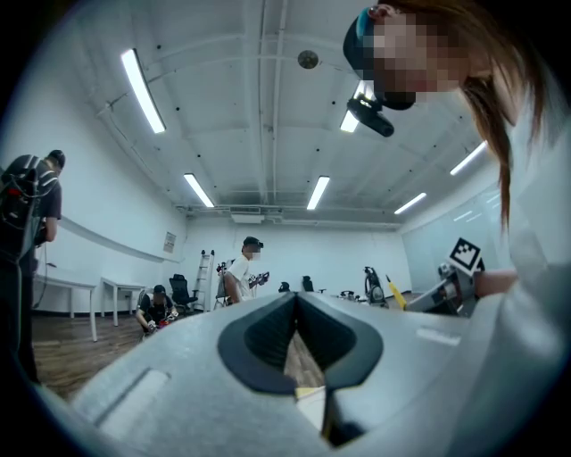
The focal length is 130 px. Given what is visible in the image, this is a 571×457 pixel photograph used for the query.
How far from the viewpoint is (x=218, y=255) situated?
3.519m

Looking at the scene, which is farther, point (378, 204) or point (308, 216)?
point (378, 204)

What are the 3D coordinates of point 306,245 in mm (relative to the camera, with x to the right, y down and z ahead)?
(479, 547, 3989)

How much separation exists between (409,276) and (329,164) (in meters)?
4.998

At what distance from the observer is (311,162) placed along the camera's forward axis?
2.858 metres

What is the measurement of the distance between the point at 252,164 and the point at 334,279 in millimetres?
3709

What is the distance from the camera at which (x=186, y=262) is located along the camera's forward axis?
10.806 ft

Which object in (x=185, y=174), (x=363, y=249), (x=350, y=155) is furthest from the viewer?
(x=363, y=249)

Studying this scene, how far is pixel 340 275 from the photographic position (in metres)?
3.764

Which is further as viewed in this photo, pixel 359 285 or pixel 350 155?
pixel 359 285

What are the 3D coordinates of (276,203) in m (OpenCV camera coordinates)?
(-0.429, -0.713, 3.975)

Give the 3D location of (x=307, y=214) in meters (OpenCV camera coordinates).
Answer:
(0.509, -0.366, 4.015)

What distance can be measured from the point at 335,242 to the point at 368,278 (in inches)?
111.97

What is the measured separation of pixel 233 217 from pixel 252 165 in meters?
1.563

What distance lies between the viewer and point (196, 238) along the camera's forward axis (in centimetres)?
360.5

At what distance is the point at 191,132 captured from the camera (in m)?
1.729

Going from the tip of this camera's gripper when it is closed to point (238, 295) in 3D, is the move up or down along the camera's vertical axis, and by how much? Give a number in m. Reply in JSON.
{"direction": "down", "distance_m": 0.589}

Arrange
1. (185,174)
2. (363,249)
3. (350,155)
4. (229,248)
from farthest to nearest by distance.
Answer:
(363,249), (229,248), (350,155), (185,174)

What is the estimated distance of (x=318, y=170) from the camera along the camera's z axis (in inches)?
122.21

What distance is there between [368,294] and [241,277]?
4.456 ft

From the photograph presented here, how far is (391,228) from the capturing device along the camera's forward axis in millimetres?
4643

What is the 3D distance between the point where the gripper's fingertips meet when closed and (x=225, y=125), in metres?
2.647

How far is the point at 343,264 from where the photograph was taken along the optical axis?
12.756ft

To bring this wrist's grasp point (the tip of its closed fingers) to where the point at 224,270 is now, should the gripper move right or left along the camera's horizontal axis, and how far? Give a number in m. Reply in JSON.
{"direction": "left", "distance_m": 0.673}

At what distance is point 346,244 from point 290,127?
142.64 inches

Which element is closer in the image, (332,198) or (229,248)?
(229,248)

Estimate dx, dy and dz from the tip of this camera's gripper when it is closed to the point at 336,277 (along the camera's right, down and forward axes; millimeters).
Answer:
(1362, 1441, 3625)
